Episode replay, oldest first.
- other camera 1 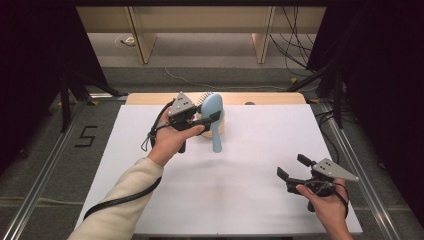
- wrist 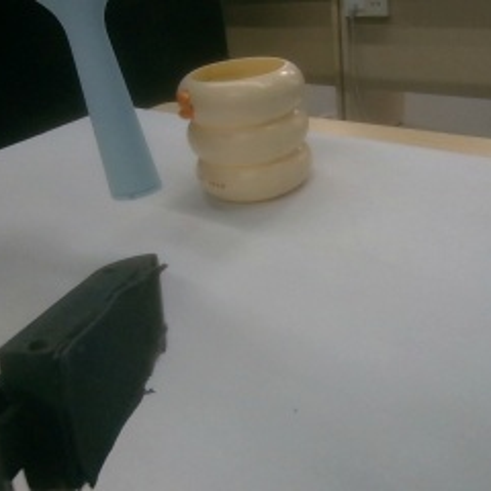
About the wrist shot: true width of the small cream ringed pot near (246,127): 3.8 in
